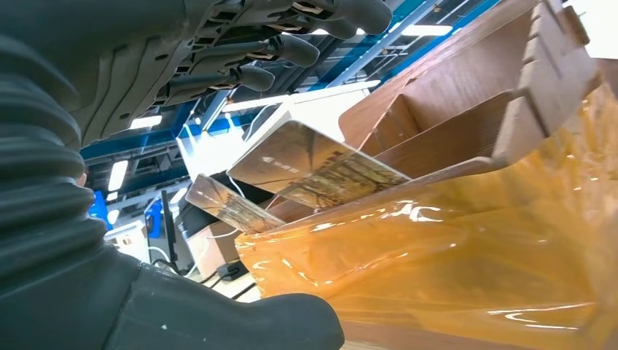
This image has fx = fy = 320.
(1) I'd like the distance from the camera to point x=527, y=211.
A) 3.5 cm
B) 7.1 cm
Solution: B) 7.1 cm
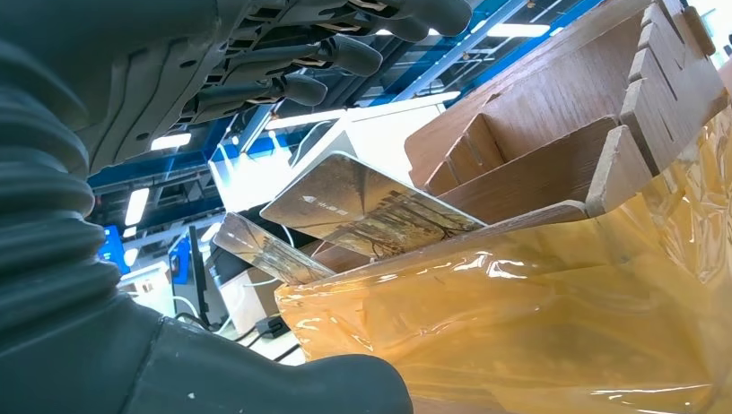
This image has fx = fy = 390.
(2) I'd like the distance from the camera to point x=622, y=298.
A) 7.2 cm
B) 15.1 cm
Solution: A) 7.2 cm
